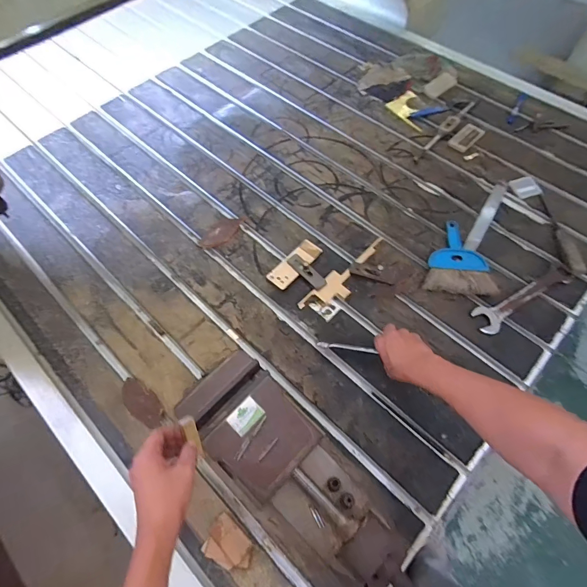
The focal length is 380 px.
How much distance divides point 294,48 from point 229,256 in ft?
2.70

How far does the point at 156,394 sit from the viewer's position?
0.69 m

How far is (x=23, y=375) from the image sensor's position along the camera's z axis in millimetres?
720

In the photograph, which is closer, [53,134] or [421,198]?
[421,198]

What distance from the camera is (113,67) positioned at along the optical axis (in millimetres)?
1199

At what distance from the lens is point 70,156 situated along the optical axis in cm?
100.6

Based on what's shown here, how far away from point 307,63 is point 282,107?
0.798 ft

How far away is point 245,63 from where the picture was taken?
3.874 ft

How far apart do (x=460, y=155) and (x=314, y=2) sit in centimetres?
87.9

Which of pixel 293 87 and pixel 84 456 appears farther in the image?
pixel 293 87

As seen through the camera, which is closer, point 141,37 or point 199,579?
point 199,579

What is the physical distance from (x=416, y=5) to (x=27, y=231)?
1.39 meters

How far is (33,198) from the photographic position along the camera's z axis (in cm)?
94.2

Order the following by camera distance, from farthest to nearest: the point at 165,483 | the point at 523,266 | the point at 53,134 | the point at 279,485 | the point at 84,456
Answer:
the point at 53,134
the point at 523,266
the point at 84,456
the point at 279,485
the point at 165,483

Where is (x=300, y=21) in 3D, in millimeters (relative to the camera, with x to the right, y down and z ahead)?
(26, -992, 1370)

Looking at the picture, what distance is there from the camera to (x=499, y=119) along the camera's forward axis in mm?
1038

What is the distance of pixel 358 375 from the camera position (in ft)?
2.35

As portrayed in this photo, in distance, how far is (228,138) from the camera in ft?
3.34

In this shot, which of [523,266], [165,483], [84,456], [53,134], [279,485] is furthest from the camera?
[53,134]

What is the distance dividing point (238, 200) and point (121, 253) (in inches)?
11.68

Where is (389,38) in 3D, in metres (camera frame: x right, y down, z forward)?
(0.323, -0.859, 1.265)

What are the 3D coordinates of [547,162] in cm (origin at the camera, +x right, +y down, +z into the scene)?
(63.6, -32.7, 94.3)

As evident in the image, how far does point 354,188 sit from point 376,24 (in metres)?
0.79
